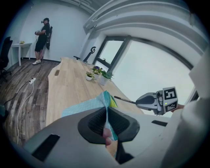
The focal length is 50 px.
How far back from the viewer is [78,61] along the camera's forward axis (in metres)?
0.841

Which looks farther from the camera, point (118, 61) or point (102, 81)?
point (118, 61)

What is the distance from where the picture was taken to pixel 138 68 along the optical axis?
32.58 inches

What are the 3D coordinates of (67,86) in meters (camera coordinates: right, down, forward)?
(-0.262, 0.020, 0.284)

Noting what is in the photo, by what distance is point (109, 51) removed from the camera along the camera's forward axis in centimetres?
136.3

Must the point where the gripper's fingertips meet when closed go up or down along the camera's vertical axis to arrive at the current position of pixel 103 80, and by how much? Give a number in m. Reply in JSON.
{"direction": "up", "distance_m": 0.084}

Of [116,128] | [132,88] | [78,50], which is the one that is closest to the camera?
[116,128]

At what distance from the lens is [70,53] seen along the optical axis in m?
1.821

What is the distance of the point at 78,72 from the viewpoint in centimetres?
52.0

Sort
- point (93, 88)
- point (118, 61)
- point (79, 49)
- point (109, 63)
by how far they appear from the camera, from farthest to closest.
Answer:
point (79, 49)
point (109, 63)
point (118, 61)
point (93, 88)

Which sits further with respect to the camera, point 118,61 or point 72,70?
point 118,61

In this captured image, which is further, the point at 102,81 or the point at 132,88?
the point at 132,88

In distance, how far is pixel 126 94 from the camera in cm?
98.6

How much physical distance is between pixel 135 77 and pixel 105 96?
0.944 meters

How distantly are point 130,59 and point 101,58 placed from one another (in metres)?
0.982

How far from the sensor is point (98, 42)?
138.9 centimetres

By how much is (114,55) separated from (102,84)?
105.2 cm

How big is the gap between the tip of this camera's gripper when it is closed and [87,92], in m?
0.269

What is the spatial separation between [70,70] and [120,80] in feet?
3.163

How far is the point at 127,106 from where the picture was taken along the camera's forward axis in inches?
16.29

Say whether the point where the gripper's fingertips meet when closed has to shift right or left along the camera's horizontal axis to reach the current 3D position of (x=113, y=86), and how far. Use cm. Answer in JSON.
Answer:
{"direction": "right", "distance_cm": 8.9}

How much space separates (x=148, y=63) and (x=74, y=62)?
1291mm

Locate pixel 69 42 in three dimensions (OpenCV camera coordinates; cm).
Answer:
(-158.8, -178.0, 151.3)

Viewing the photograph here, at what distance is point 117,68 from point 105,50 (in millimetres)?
868

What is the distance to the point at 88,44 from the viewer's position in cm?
173.7

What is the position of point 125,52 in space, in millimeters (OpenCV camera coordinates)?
(457, -721, 998)

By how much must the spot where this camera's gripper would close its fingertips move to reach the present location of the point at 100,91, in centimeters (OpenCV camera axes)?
(-5.2, 2.1, 31.7)
